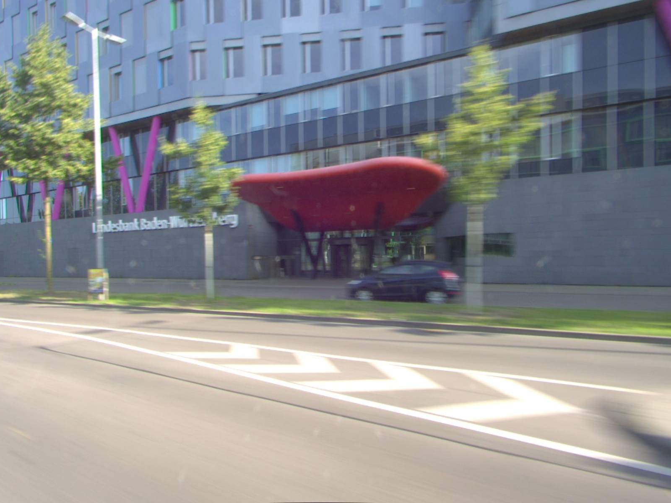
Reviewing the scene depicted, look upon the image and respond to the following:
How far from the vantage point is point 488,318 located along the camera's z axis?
395 inches

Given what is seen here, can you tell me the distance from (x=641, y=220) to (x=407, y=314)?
13.6m

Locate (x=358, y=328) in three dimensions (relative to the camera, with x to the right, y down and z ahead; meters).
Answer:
(0.50, 1.68, 9.28)

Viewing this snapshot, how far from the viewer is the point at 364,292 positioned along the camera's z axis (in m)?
14.5

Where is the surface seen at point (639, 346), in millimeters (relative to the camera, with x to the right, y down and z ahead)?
(5381, 1622, 7504)

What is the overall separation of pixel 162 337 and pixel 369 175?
12466 mm

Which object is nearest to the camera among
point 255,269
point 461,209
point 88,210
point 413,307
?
point 413,307

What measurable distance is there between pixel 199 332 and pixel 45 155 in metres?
14.4

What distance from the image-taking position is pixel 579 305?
13.1 m

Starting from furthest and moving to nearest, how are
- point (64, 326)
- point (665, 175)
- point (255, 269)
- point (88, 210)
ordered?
point (88, 210)
point (255, 269)
point (665, 175)
point (64, 326)

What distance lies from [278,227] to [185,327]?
21462mm

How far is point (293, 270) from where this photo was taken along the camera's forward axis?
32.3 m

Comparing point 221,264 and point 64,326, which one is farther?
point 221,264

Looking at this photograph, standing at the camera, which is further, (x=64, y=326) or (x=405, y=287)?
(x=405, y=287)

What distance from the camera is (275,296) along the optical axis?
665 inches

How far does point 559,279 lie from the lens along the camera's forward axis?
19.4m

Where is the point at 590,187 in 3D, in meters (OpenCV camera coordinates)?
(11.33, -2.73, 18.86)

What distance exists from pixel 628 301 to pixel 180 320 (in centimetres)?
1397

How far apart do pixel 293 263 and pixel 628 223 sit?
21.3 meters

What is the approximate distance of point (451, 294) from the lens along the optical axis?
13.4 m

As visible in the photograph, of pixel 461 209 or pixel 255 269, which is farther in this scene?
pixel 255 269

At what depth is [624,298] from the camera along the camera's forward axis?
14.5 meters

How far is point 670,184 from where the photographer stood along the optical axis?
17.7 metres
